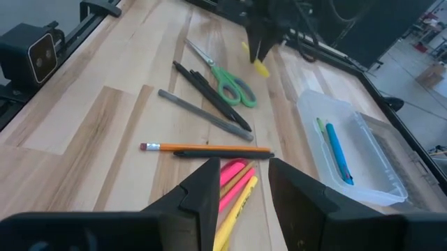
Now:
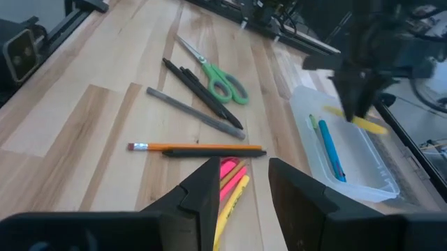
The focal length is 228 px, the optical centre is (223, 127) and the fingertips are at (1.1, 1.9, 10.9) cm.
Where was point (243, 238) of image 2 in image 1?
[252, 237]
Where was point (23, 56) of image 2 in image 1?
[44, 59]
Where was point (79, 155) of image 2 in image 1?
[95, 154]
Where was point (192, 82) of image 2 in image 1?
[202, 85]
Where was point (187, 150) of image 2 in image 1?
[197, 151]
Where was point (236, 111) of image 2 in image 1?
[244, 113]
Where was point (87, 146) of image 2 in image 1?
[102, 145]
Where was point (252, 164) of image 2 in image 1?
[260, 166]
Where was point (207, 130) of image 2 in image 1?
[217, 131]
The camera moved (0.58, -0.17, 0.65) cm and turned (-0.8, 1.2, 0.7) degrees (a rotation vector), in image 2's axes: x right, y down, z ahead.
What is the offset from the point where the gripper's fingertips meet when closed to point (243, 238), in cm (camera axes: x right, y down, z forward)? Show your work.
Match in image 1: (252, 237)
Lens distortion: small
Without the rotation = (252, 237) rotated by (0.8, -1.2, -0.7) degrees = (248, 233)
Disparity in x = 248 - 243 = 5 px, too small to triangulate
Depth by eye ~ 22.8 cm
Right of the camera ~ 2.0 cm
Down from the camera ~ 11.3 cm
Offset = (right, down, depth) - fingertips = (2.0, 11.3, 22.8) - (1.1, 1.9, 10.9) = (0.9, 9.4, 11.9) cm
Between the fingers? no
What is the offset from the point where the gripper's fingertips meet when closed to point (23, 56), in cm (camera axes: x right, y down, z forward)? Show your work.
Match in image 1: (44, 59)
Lens distortion: small
Without the rotation = (44, 59) rotated by (0.8, -1.2, -0.7) degrees = (34, 57)
Disparity in x = 34 - 23 = 11 px
Pixels from centre = 34 - 223 = -189 px
Depth = (focal length * move right - pixels from centre * move ahead) / disparity = (228 * 0.58 - (-189) * 0.65) / 11 = (132.24 - (-122.85)) / 11 = 255.09 / 11 = 23.2 cm
Right of the camera ~ -20.7 cm
Down from the camera ~ -7.3 cm
Offset = (right, down, depth) - fingertips = (-20.7, -7.3, 23.2) - (1.1, 1.9, 10.9) = (-21.8, -9.2, 12.3) cm
Between the fingers? no
